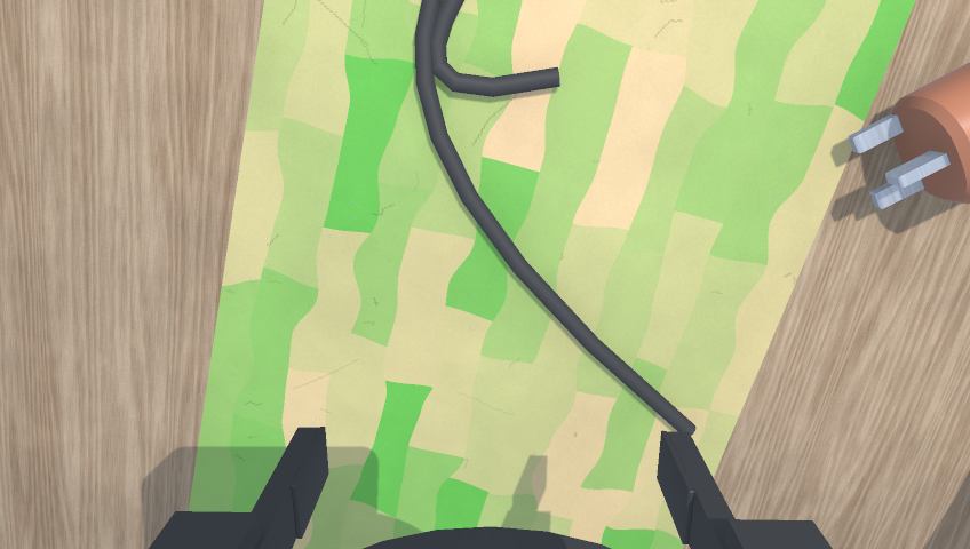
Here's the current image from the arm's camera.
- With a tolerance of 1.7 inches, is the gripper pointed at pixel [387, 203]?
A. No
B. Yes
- A
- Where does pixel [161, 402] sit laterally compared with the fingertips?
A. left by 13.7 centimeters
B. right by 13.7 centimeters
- A
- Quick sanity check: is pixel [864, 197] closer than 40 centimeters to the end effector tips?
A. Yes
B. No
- A
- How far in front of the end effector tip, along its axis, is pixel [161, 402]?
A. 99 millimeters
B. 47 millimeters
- A
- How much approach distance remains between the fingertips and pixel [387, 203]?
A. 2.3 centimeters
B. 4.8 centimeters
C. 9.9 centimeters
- C
